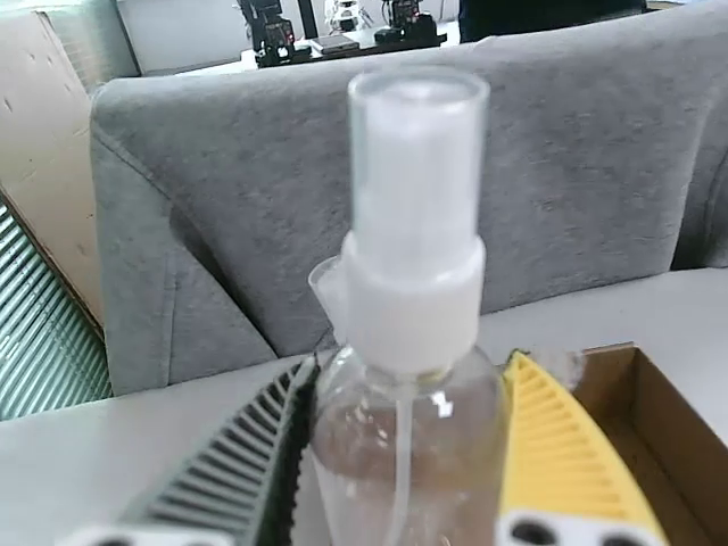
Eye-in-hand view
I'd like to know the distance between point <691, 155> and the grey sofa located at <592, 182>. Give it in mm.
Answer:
approximately 73 mm
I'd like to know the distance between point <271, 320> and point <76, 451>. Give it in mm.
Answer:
approximately 155 mm
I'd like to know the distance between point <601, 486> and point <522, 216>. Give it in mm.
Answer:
approximately 304 mm
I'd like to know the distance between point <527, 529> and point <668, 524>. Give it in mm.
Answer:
approximately 217 mm
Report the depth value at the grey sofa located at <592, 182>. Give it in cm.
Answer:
approximately 36.3 cm
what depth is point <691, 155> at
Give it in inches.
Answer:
approximately 14.3 in
